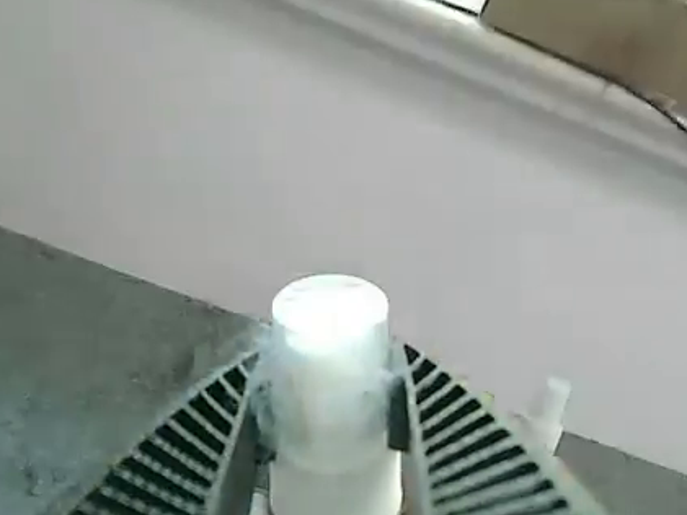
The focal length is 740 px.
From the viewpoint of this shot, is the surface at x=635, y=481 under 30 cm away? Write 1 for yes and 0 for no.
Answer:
0
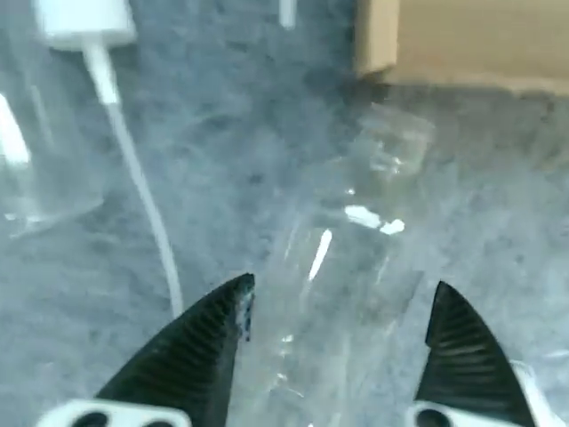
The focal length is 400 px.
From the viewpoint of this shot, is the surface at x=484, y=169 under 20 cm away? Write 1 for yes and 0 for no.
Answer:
1
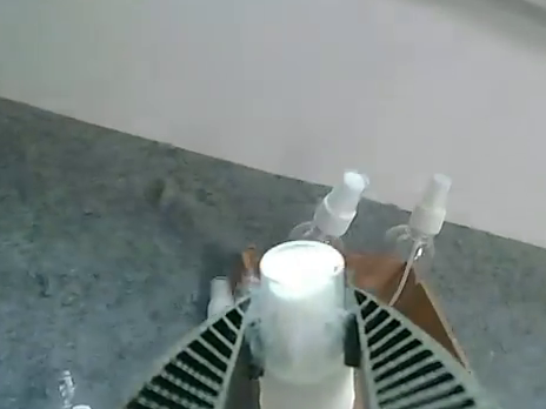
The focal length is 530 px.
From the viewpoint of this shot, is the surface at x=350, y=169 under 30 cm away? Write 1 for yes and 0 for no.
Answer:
0
